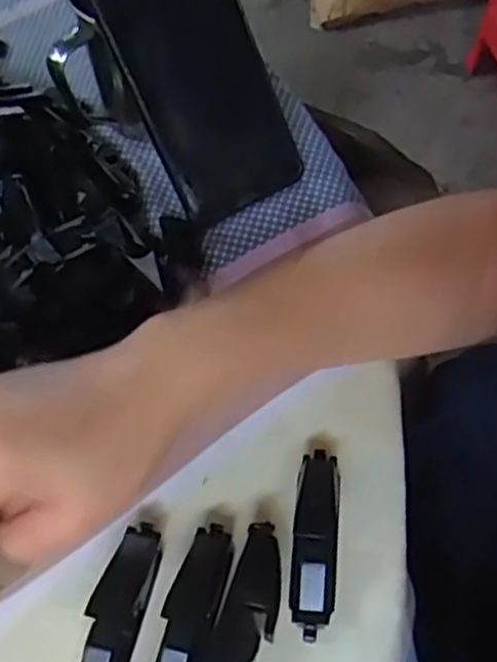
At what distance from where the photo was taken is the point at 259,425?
36.8 centimetres

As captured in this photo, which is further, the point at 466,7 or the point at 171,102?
the point at 466,7

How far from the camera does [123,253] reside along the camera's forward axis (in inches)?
16.21

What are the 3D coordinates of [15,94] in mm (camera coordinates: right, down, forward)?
(-141, -144, 475)

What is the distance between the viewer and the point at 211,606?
318mm

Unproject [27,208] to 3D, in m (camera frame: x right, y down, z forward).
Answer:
(-0.119, -0.066, 0.417)

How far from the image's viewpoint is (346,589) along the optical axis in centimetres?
32.3

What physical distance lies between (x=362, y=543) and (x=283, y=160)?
0.745ft

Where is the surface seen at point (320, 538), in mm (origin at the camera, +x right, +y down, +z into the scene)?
(30, 87, 315)

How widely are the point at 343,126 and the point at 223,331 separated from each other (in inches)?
19.89

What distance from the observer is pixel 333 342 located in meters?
0.340

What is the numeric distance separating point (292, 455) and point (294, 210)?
0.156 metres

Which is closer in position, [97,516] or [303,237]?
[97,516]

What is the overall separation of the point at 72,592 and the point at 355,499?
0.432 feet

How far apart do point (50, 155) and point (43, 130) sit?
0.018m

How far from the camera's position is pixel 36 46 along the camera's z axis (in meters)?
0.558

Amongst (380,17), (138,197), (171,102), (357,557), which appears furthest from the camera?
(380,17)

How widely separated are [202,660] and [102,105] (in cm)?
36.0

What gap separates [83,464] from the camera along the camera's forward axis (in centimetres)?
28.2

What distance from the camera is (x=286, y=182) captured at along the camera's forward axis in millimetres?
455

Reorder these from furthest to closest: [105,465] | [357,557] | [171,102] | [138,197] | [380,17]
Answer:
1. [380,17]
2. [138,197]
3. [171,102]
4. [357,557]
5. [105,465]

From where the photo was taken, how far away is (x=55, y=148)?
0.470m

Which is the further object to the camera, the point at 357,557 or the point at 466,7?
the point at 466,7
